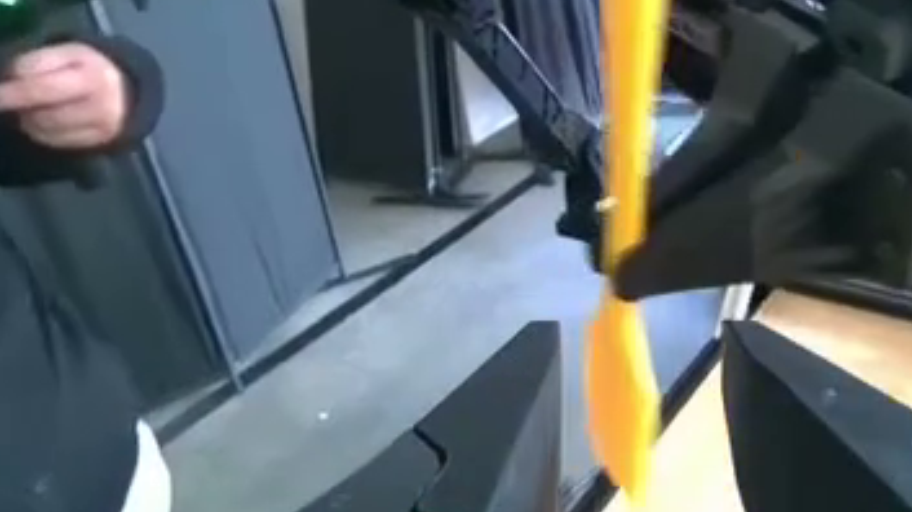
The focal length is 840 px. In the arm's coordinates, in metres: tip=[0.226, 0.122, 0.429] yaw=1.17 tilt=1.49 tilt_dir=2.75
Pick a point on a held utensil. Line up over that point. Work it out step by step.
Held utensil: pixel (631, 130)
Where the gripper would land: below the picture
Offset right in the picture ≈ 0.001 m
Offset up in the picture ≈ 0.086 m
Picture right, in the arm's axes = (cos(yaw), sin(yaw)) = (cos(1.17), sin(1.17)) = (0.390, 0.921)
Picture up, in the arm's axes = (-sin(yaw), cos(yaw)) = (-0.921, 0.390)
Move = offset right × picture right + offset up × picture up = 0.001 × (0.390, 0.921) + 0.086 × (-0.921, 0.390) = (-0.079, 0.034) m
Target = tip + move = (0.226, 0.122) + (-0.079, 0.034) = (0.147, 0.156) m
Length of the move = √((-0.079)² + 0.034²) = 0.086 m
Lined up before moving (within 0.02 m)? 0.086 ≥ 0.02, so no
